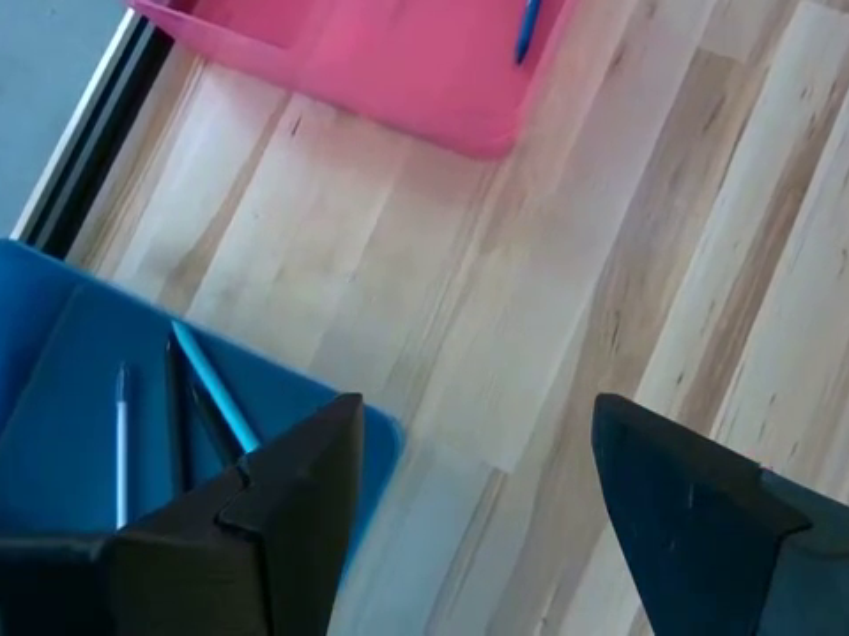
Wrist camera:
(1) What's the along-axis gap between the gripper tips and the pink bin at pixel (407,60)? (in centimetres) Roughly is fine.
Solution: 31
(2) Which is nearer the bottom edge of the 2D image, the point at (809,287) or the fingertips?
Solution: the fingertips
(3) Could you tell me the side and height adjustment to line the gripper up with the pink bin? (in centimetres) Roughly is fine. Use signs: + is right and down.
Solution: (-3, -9)
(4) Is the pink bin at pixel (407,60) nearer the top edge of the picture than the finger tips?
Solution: yes
